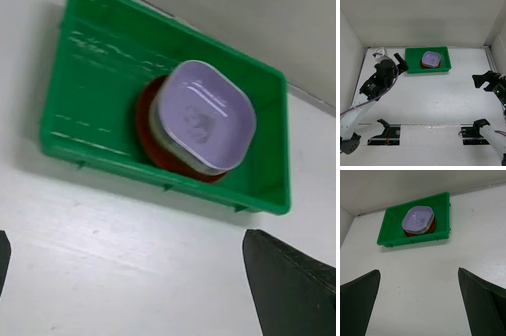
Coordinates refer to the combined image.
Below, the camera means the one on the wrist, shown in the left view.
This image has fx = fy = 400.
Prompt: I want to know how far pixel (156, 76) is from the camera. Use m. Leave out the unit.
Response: 0.582

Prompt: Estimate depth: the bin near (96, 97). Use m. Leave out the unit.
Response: 0.545

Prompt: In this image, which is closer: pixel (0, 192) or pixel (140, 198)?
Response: pixel (0, 192)

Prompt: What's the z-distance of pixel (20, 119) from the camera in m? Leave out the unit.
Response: 0.481

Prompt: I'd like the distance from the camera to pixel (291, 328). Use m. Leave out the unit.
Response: 0.107

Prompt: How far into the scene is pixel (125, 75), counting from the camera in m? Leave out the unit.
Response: 0.583

